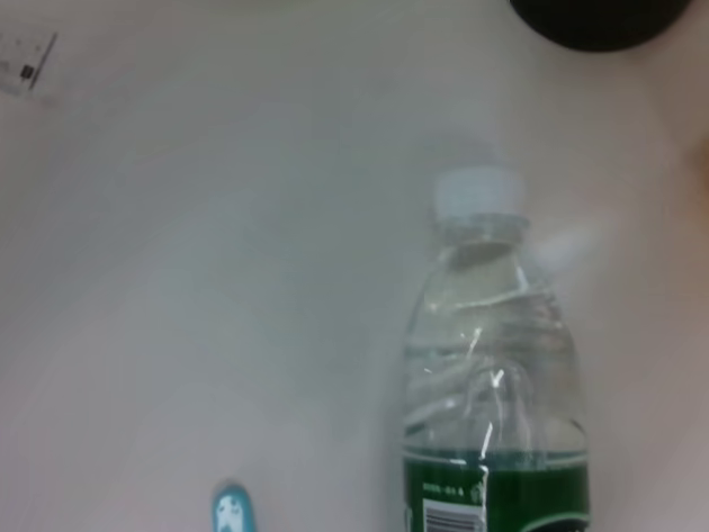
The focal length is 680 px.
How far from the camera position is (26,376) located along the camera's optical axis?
27.6cm

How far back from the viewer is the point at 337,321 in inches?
10.49

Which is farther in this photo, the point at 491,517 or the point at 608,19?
the point at 608,19

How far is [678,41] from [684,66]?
0.011 metres

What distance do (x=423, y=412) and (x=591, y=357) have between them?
0.067 metres

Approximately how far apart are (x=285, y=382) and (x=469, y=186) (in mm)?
106

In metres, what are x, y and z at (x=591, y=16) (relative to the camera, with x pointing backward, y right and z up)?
(-0.257, 0.089, 0.094)

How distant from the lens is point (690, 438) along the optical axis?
24.9cm

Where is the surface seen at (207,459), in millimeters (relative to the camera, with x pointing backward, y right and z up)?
(-264, -57, -75)

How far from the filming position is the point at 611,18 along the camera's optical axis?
0.258 m

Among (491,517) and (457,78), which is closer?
(491,517)

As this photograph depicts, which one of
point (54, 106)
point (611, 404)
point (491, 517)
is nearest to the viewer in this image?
point (491, 517)

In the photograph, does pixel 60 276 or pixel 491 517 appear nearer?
pixel 491 517

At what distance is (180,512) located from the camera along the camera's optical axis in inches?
10.34

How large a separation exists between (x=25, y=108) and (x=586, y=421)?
0.850 ft

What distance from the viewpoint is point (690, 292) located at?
0.256m

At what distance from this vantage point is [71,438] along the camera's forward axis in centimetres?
27.0

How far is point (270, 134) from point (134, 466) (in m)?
0.142

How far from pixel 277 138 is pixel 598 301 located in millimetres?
141

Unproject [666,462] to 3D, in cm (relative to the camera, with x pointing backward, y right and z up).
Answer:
(-24.9, 11.3, -7.2)

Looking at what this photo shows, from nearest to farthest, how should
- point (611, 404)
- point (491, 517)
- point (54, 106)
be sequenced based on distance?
point (491, 517), point (611, 404), point (54, 106)

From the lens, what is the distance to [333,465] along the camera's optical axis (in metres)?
0.260

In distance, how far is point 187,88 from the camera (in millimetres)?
286
